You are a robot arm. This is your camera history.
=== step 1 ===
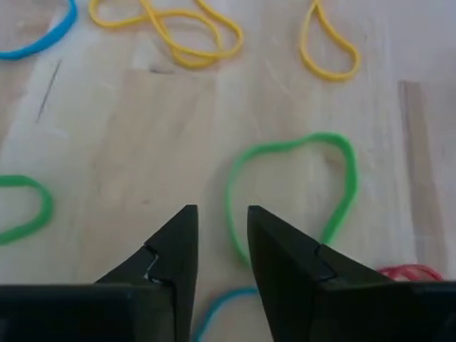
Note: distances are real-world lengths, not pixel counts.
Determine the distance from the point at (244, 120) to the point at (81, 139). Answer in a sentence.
It comes to 7.3 cm.
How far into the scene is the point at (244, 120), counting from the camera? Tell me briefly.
About 14.2 cm from the camera.
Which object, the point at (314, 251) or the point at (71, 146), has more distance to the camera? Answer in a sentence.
The farther one is the point at (71, 146).
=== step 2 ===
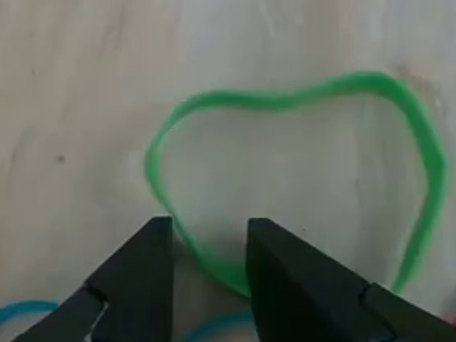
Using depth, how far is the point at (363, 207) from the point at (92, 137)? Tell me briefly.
Best guess: 6.1 cm.
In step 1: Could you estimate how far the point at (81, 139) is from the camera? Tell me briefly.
Depth: 13.1 cm.
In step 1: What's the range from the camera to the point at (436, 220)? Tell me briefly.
Roughly 13.5 cm from the viewpoint.
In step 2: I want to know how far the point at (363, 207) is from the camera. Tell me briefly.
Somewhere near 11.7 cm.
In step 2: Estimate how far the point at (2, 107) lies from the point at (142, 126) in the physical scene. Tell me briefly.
Around 3.3 cm, point to point.
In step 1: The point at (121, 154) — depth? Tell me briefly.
Roughly 13.0 cm from the viewpoint.
